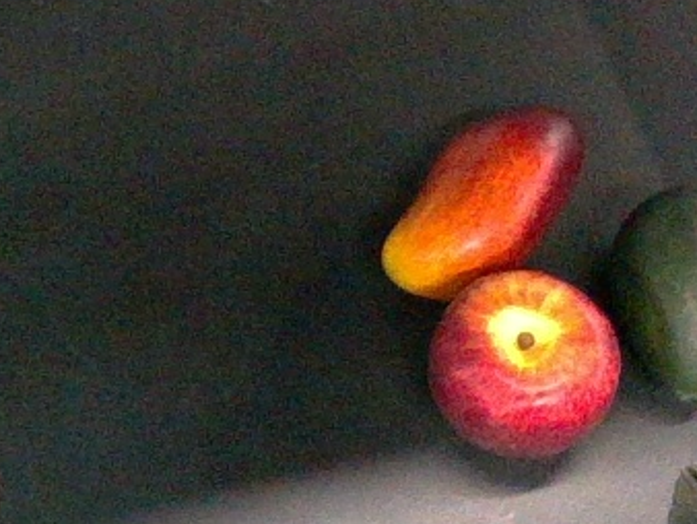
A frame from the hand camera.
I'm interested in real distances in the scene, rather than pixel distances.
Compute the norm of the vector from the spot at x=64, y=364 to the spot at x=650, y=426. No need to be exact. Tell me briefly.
It comes to 11 inches.

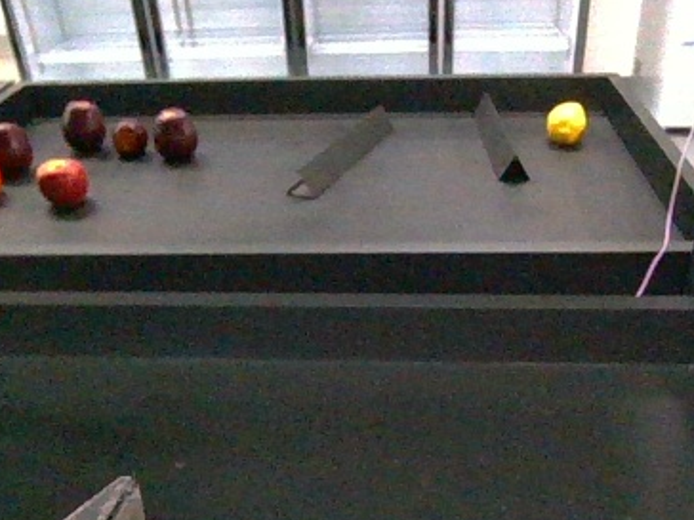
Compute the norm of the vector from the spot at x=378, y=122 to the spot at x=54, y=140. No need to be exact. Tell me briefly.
It comes to 23 inches.

